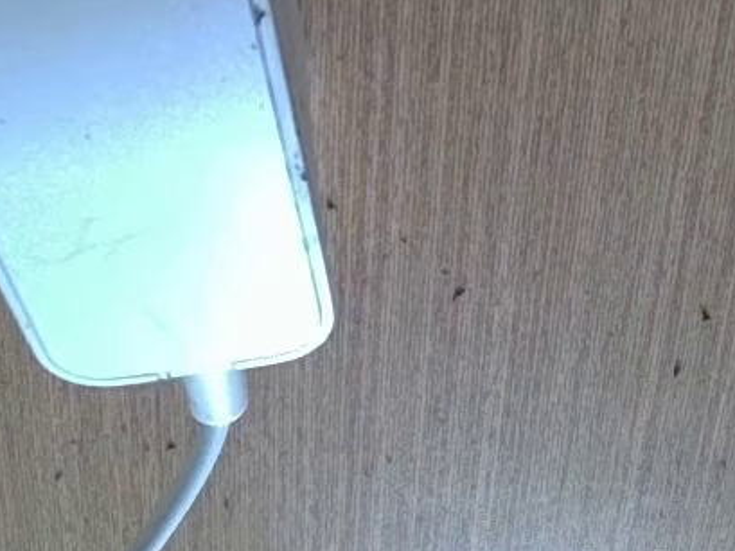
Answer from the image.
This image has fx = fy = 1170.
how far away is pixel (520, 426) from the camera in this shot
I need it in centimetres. 16.7
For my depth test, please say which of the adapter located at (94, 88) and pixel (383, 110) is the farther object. pixel (383, 110)
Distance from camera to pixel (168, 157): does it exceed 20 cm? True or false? false
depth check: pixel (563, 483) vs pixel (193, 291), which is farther pixel (563, 483)
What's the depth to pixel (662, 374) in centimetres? 16.4
